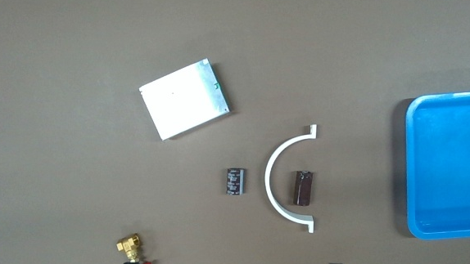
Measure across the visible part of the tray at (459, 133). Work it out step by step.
Real size ~ 25.8 cm
Opposite edges: (459, 93), (459, 236)
Size in pixels = 236 - 93 = 143 px
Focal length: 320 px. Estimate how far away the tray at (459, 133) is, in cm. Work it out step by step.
Distance = focal length * real size / size in pixels = 320 * 25.8 / 143 = 57.7 cm
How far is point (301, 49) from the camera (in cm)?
57.2
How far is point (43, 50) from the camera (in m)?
0.58
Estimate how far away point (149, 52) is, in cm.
57.6
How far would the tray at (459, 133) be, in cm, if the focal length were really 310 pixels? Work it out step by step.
Distance = focal length * real size / size in pixels = 310 * 25.8 / 143 = 55.9 cm
